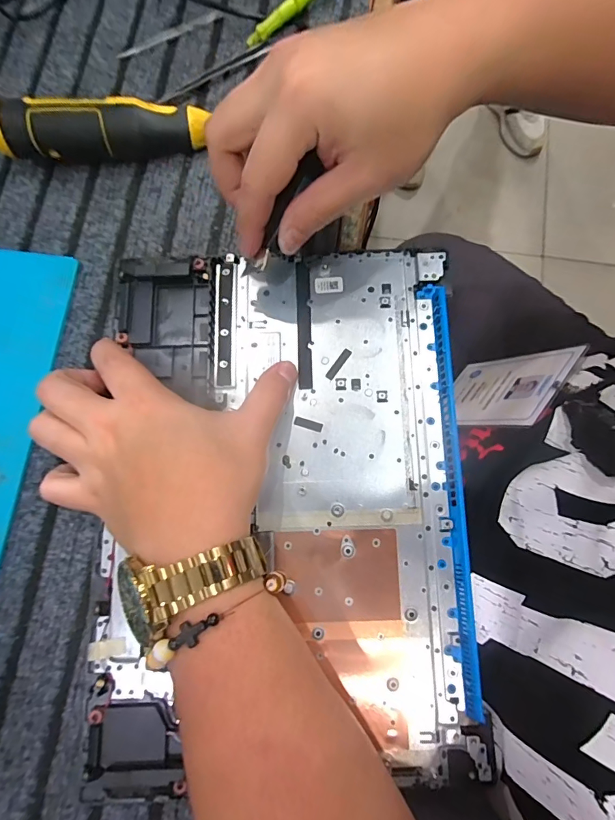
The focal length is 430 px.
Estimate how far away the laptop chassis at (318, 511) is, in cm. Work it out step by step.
Endpoints: (177, 261), (177, 798)
True size ≈ 35.4 cm
Size in pixels = 798 - 261 = 537 px
Depth = focal length · true size / size in pixels = 430 · 35.4 / 537 = 28.3 cm
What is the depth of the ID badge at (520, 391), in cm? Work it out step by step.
Endpoints: (454, 384), (582, 362)
True size ≈ 12.1 cm
Size in pixels = √((582 - 454)² + (384 - 362)²) = 130 px
Depth = focal length · true size / size in pixels = 430 · 12.1 / 130 = 40.0 cm
